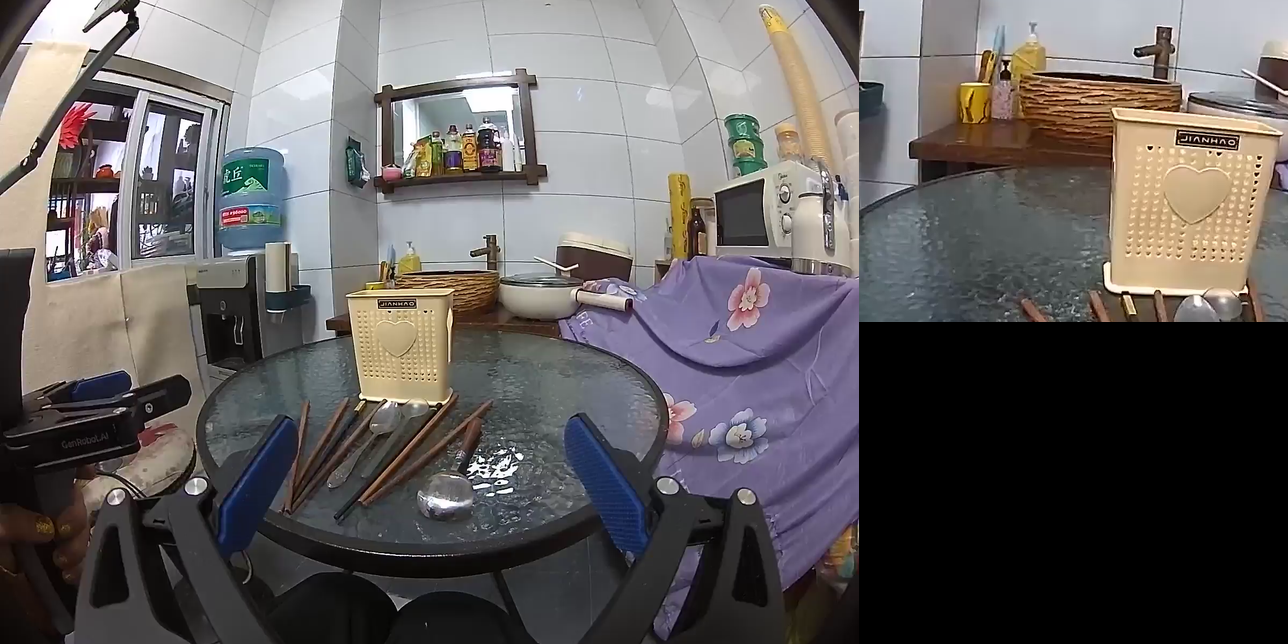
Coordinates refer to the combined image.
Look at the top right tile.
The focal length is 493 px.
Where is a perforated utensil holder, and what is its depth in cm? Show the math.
Location: (1193, 214)
Edges: (1111, 200), (1263, 208)
Size in the image = sqrt((1263 - 1111)^2 + (208 - 200)^2) = 152 px
Real size: about 13.3 cm
Depth = focal length * real size / size in the image = 493 * 13.3 / 152 = 43.1 cm
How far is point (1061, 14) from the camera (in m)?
1.352
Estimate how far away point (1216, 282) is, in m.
0.439
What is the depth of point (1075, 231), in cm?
57.9
